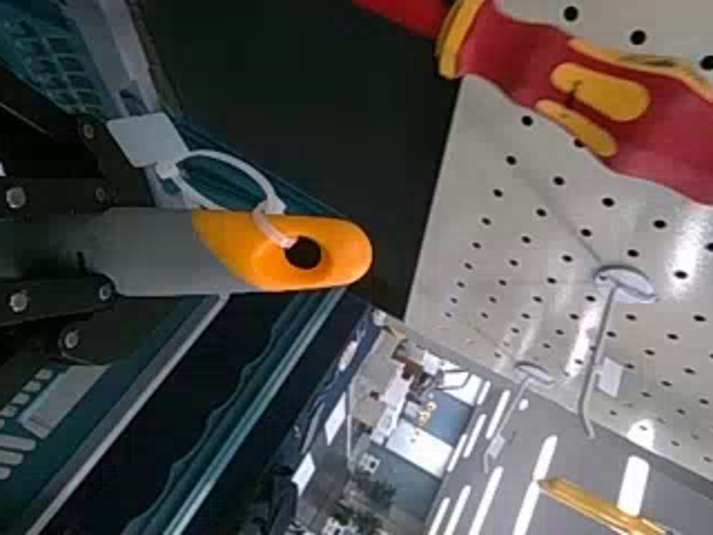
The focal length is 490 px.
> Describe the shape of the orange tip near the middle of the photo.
It is an elongated form with a smoothly rounded end.
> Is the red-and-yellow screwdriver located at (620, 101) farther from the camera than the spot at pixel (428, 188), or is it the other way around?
the spot at pixel (428, 188)
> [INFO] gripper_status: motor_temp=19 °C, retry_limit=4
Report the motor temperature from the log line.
The motor temperature is 19 °C.
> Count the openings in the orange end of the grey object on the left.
Just one.
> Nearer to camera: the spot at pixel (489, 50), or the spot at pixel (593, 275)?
the spot at pixel (489, 50)
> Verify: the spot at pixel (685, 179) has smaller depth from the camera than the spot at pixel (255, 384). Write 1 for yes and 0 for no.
1
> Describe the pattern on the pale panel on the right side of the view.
It is covered with evenly spaced rows of small dark dots that look like holes.
